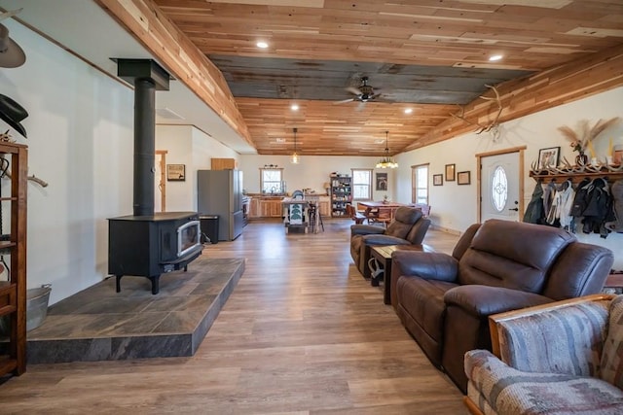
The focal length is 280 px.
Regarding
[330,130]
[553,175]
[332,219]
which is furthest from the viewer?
[332,219]

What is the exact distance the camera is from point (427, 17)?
10.0ft

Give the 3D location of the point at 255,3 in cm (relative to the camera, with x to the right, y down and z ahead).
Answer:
(-57, -210, 283)

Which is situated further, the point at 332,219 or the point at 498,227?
the point at 332,219

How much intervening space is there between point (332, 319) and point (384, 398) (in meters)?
1.00

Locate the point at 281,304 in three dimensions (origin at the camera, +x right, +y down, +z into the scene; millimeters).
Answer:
(-314, 1028, 2916)

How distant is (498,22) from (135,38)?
383 cm

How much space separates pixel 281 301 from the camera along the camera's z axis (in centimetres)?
299

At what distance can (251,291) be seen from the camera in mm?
3297

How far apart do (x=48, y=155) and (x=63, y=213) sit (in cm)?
55

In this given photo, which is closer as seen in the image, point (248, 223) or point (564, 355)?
point (564, 355)

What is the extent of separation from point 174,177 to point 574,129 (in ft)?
22.6

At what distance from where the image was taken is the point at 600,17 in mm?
3055

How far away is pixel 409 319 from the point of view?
2.24 meters

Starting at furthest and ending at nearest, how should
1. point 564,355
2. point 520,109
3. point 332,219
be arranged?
point 332,219 → point 520,109 → point 564,355

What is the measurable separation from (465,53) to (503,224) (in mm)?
3052

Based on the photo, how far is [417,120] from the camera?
25.0 ft

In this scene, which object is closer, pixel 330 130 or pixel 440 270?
pixel 440 270

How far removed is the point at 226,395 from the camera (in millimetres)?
1654

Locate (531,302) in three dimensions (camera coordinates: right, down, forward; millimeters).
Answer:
(1202, 520, 1505)

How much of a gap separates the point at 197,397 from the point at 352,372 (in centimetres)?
98

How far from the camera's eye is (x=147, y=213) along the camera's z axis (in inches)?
114

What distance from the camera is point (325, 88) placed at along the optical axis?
543cm
